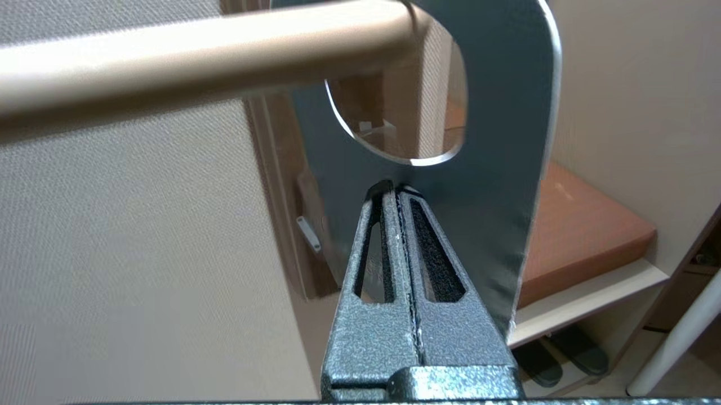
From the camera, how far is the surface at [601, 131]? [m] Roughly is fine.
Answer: 0.82 m
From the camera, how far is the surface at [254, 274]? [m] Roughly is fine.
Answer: 0.22 m
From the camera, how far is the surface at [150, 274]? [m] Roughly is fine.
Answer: 0.19 m
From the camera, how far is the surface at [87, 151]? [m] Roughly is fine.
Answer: 0.15 m
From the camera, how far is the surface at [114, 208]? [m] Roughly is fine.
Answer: 0.17 m
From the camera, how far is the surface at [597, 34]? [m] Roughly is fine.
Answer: 0.77 m
